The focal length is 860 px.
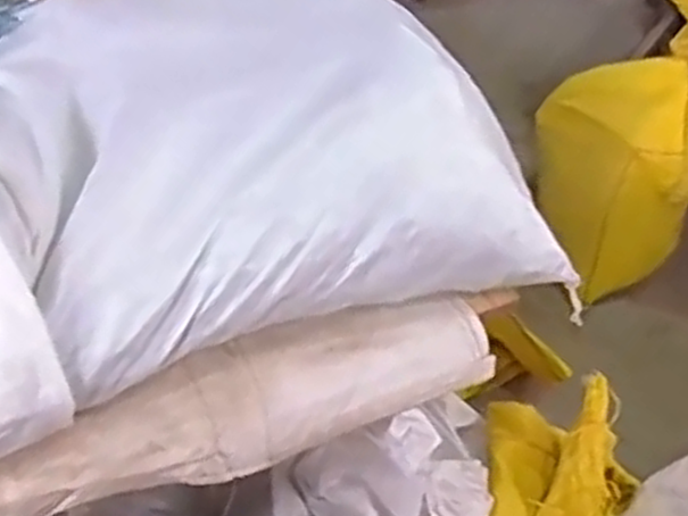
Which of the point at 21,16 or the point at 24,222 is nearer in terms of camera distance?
the point at 24,222

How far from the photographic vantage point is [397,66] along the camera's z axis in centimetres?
70.6

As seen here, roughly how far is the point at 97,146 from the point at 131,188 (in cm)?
5.7

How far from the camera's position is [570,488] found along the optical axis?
79.5 cm

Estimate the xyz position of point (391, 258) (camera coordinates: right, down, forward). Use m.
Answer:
(0.033, 0.002, 0.657)

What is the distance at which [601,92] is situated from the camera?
1512mm

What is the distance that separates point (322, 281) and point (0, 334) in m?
0.234

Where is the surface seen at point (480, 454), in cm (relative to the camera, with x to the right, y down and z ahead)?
(13.0, 19.3, 84.9)

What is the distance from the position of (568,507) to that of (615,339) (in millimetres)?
869

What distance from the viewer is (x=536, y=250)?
2.315ft

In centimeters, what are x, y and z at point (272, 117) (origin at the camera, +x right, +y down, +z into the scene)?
(-5.8, -10.7, 67.1)

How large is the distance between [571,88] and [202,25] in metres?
0.964

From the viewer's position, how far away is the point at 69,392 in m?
0.535

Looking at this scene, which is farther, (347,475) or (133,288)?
(347,475)

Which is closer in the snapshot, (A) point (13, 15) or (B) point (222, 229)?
(B) point (222, 229)

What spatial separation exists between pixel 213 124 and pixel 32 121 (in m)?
0.145

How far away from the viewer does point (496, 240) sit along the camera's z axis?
2.249ft

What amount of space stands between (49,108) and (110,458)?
29.5 cm

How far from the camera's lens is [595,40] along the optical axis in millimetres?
2005

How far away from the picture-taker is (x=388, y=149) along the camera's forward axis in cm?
65.7

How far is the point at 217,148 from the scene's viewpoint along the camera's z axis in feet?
2.150
